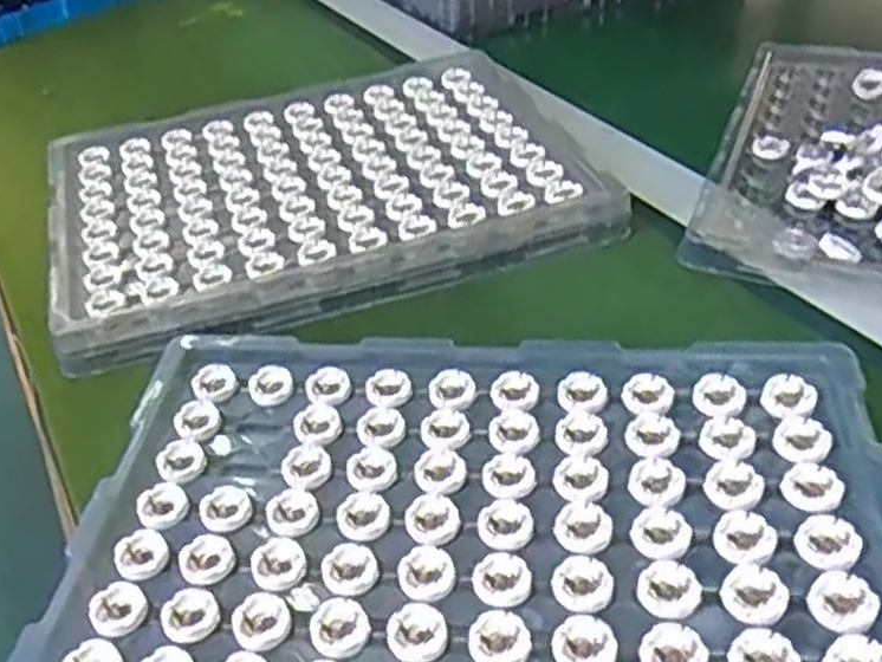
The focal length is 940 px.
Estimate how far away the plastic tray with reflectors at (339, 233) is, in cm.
63.7
